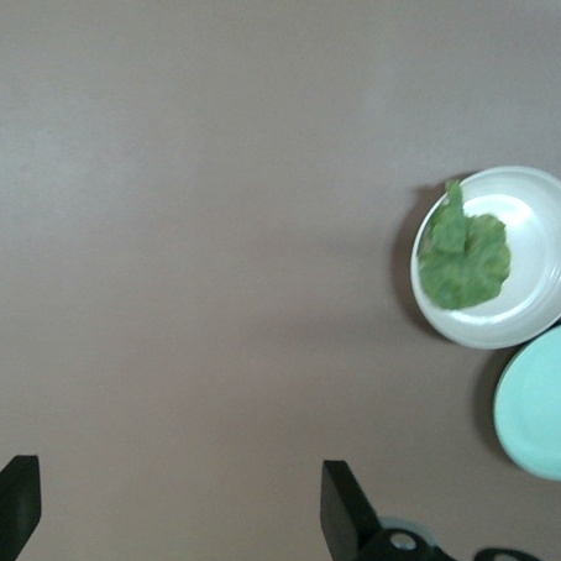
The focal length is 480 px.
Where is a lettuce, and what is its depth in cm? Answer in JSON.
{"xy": [463, 258], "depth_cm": 53.2}
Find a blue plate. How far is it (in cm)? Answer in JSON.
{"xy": [549, 394], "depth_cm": 58.0}
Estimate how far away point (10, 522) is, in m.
0.129
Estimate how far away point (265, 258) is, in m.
0.546
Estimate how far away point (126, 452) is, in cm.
59.3
